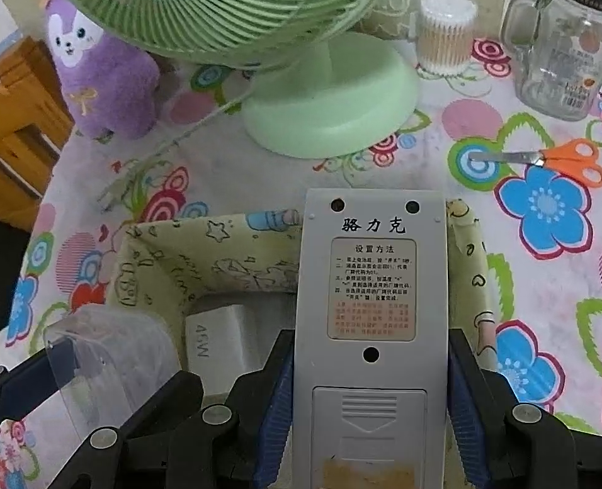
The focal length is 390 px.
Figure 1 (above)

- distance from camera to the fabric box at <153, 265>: 22.7 cm.
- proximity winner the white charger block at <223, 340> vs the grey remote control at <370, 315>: The grey remote control.
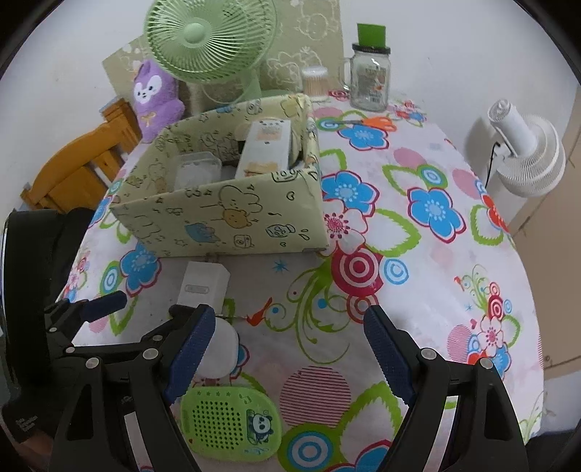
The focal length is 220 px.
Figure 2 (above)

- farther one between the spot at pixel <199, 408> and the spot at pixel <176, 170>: The spot at pixel <176, 170>.
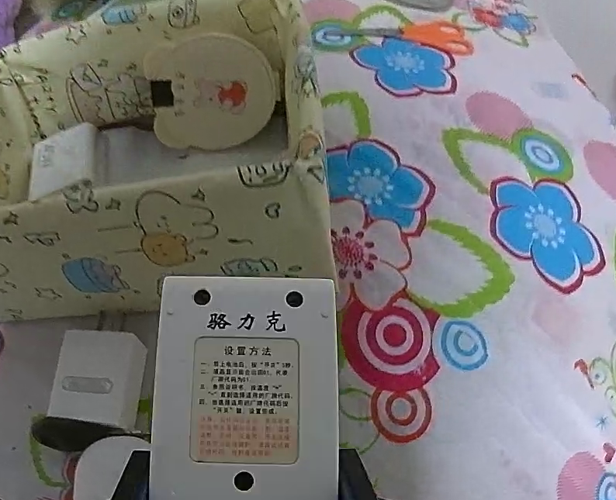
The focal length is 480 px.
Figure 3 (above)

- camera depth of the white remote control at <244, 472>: 9.6 cm.
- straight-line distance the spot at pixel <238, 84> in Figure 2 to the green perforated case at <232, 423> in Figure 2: 61.7 cm.
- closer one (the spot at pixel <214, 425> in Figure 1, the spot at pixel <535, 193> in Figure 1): The spot at pixel <214, 425> in Figure 1.
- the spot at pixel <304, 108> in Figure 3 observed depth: 18.3 cm.
